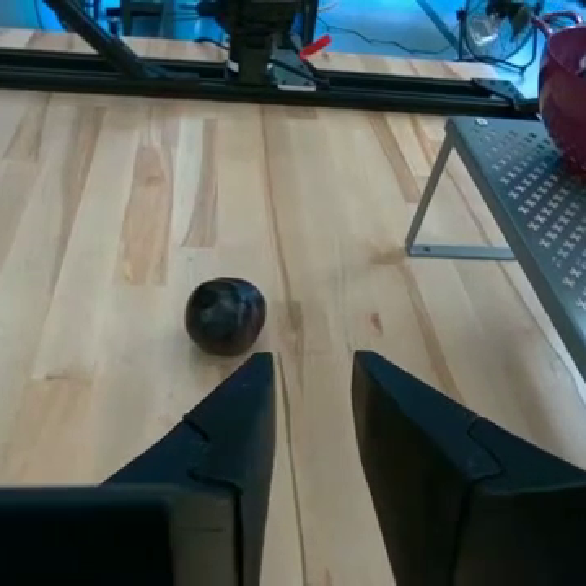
[request] how far is the dark ball seen at (228, 301) in front of gripper along the direction its pointing
(in m) Tell me briefly.
[reply] Roughly 0.244 metres.
[request] Which way should the end effector shift to line up with the dark ball seen at (228, 301), left or right? Answer in a sentence.
[reply] I'd say left.
